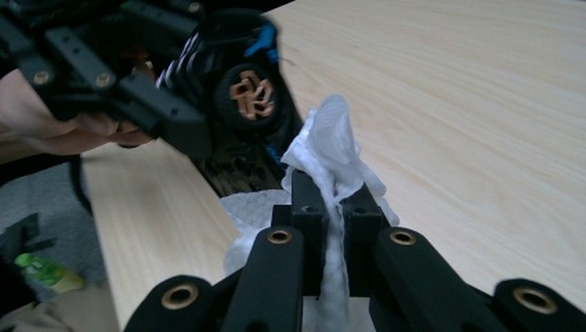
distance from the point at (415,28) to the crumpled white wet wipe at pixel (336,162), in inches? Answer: 15 inches.
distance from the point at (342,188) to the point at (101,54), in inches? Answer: 6 inches.
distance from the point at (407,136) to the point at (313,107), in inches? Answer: 4 inches.
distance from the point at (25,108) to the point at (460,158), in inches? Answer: 11 inches.
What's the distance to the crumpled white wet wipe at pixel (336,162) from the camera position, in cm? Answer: 9 centimetres.
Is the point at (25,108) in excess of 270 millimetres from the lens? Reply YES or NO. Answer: NO.
